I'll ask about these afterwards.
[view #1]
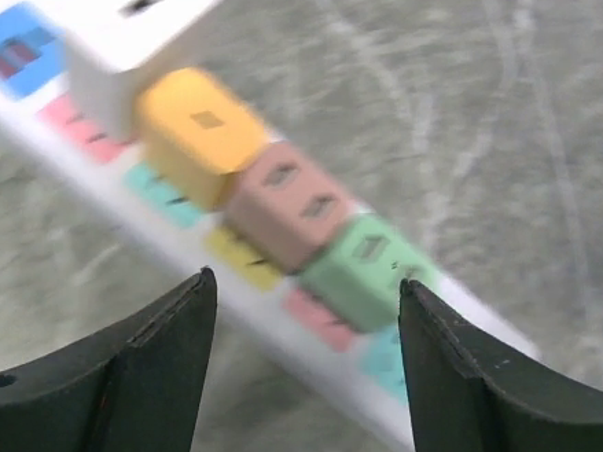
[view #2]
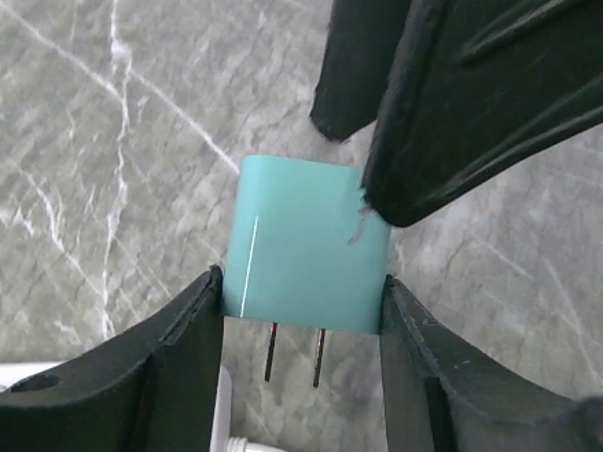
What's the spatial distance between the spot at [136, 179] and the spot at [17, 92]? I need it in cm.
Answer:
Roughly 12.0 cm in a straight line.
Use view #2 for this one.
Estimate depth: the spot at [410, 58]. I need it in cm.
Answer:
Estimated at 9.6 cm.
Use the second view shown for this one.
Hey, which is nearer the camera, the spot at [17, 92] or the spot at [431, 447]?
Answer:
The spot at [431, 447].
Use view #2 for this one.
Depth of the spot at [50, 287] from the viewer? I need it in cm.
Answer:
Looks like 30.2 cm.
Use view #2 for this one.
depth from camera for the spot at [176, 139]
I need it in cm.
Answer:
34.4 cm, roughly.
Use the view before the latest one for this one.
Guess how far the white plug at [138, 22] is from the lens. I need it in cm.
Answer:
The white plug at [138, 22] sits about 18.4 cm away.
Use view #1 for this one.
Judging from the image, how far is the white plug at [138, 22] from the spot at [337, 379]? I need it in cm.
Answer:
I'd say 15.7 cm.
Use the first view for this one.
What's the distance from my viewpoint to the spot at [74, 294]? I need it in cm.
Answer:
23.2 cm, roughly.
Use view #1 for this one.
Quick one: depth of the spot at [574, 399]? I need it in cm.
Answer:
6.8 cm.
